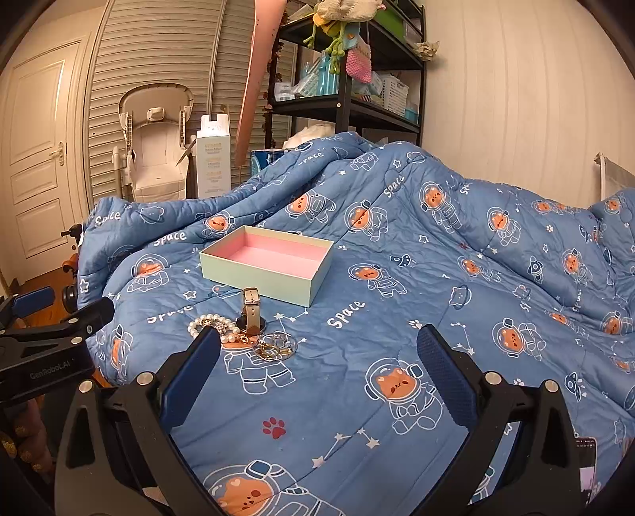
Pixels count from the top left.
(1) is the surface at (295,138) nearer to camera compared to the surface at (476,201)
Solution: No.
(2) At what distance from the camera does the surface at (413,390) appear?
Solution: 0.229m.
(3) Can you measure the surface at (383,166) to the surface at (387,270)?
Solution: 0.257m.
(4) From the camera, how far is the surface at (383,166)?
Solution: 0.548m.
(5) I'd like the distance from the camera to the surface at (452,301).
Solution: 0.373m.
(6) distance camera the surface at (409,224)
Solution: 0.560m.
